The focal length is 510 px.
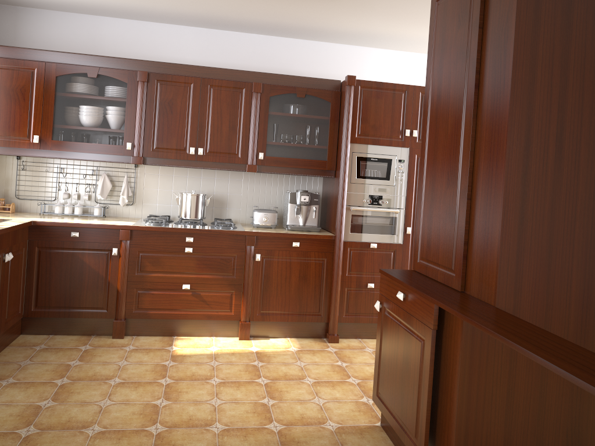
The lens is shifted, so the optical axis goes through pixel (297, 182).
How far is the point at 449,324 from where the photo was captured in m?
1.99

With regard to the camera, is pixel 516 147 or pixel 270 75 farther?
pixel 270 75

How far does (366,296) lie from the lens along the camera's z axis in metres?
4.02

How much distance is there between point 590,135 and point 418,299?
3.03ft

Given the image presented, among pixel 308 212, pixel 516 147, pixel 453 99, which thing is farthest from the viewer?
pixel 308 212

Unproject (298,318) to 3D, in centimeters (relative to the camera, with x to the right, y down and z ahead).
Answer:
(1, 105, 393)

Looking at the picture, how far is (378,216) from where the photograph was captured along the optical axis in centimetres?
404

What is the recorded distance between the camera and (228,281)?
383cm

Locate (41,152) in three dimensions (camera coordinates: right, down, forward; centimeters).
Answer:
(-185, -21, 371)

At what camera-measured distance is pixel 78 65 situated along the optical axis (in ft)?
12.3

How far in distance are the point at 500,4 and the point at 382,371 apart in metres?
1.73

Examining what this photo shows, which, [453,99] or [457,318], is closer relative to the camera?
[457,318]

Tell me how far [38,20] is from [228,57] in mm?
1525

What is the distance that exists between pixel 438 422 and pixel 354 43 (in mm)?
3283

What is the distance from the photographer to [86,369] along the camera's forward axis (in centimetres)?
308

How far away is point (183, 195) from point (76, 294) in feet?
3.38

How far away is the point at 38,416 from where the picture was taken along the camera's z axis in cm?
246

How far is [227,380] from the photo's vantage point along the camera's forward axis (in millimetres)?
3057

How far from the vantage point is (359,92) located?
3992 mm

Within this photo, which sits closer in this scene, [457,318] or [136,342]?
[457,318]

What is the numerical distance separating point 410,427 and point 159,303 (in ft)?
7.20

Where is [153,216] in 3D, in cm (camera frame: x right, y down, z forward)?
(-114, 27, 409)

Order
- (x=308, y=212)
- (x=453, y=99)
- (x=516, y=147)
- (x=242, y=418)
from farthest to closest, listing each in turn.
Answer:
(x=308, y=212) > (x=242, y=418) > (x=453, y=99) > (x=516, y=147)
